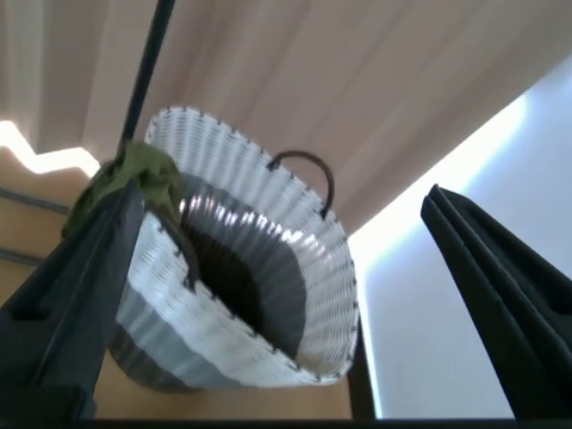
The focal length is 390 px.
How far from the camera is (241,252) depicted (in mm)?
905

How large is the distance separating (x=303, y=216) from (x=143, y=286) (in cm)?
32.9

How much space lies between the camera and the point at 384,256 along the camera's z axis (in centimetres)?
118.1

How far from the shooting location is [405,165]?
1.149 m

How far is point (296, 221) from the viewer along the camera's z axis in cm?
78.6

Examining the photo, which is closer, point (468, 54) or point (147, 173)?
point (147, 173)

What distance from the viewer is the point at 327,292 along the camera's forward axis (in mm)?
722

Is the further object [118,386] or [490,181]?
[490,181]

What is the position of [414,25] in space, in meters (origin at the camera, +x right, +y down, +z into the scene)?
(0.265, -0.391, 0.820)

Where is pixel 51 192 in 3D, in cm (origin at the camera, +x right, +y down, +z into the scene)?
(-62.1, -5.9, 98.4)

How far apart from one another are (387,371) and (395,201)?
0.485 metres

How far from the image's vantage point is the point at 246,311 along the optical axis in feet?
2.955

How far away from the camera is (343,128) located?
1026 mm

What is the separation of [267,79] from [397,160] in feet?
1.521

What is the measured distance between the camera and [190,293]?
55.6 centimetres

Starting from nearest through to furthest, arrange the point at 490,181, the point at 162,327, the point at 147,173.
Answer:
the point at 147,173 < the point at 162,327 < the point at 490,181

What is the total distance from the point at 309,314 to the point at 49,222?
69.6 cm

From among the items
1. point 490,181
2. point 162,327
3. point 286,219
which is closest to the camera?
point 162,327

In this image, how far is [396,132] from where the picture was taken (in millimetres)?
1056

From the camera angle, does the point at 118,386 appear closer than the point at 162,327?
No

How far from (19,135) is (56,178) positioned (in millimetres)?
140

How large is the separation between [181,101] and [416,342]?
2.727 feet

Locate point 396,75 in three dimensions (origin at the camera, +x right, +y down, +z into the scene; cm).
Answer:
(25.4, -32.0, 91.3)
